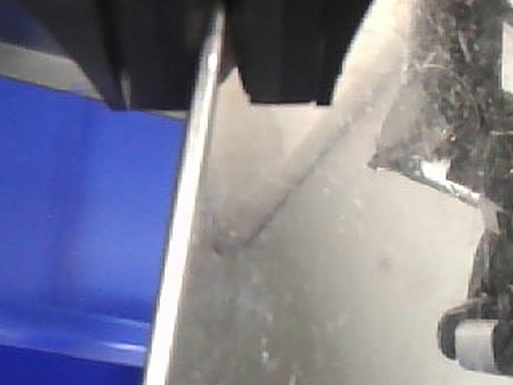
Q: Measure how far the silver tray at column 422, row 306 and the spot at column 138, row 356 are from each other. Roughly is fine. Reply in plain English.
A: The straight-line distance between the silver tray at column 422, row 306 and the spot at column 138, row 356 is 184 mm.
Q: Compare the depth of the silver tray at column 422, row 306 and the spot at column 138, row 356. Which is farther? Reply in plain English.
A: Ranking the silver tray at column 422, row 306 and the spot at column 138, row 356 by depth, the farther comes out as the spot at column 138, row 356.
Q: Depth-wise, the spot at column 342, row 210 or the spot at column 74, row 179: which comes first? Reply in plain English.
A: Weighing the spot at column 342, row 210 against the spot at column 74, row 179 for camera distance, the nearer is the spot at column 342, row 210.
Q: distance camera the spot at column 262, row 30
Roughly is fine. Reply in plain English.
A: The z-distance from the camera to the spot at column 262, row 30 is 99 mm.
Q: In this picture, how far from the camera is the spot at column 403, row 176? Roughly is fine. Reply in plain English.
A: From the lens, the spot at column 403, row 176 is about 176 mm away.
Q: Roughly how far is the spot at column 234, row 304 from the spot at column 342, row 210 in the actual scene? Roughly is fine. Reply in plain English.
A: The distance of the spot at column 234, row 304 from the spot at column 342, row 210 is about 32 mm.
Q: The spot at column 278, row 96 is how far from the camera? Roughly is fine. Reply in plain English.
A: Seen from the camera, the spot at column 278, row 96 lies at a depth of 113 mm.
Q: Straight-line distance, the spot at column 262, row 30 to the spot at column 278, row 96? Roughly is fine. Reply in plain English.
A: The estimated distance from the spot at column 278, row 96 to the spot at column 262, row 30 is 16 mm.
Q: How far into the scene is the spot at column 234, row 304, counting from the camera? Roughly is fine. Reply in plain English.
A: The spot at column 234, row 304 is at a depth of 155 mm.
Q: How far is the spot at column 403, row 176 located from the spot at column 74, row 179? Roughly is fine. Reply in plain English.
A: Between the spot at column 403, row 176 and the spot at column 74, row 179, the distance is 252 mm.
